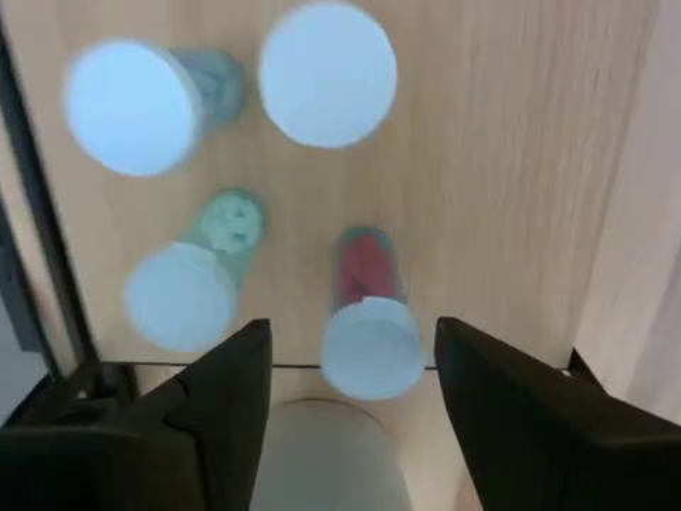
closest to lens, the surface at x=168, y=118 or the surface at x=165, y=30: The surface at x=168, y=118
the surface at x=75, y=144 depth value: 0.153 m
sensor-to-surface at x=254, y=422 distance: 0.084 m
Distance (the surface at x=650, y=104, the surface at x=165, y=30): 0.187 m
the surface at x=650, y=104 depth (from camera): 0.192 m
